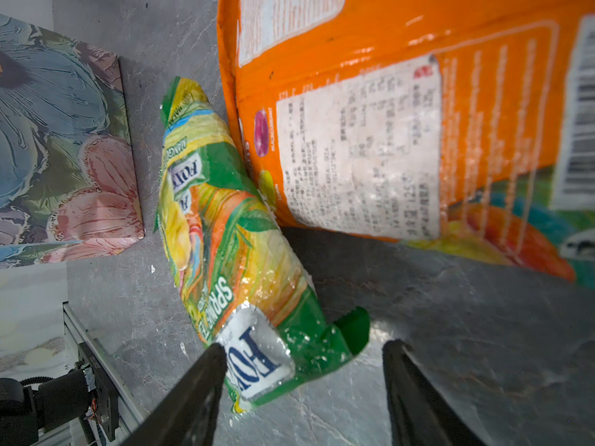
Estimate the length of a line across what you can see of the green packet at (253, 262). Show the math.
Physical span ≈ 14.6 cm
Edges: (171, 87), (309, 380)
Span in pixels = √((309 − 171)² + (380 − 87)²) = 324 px
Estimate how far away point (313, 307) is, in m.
0.086
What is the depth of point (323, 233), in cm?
12.4
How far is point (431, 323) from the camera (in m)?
0.095
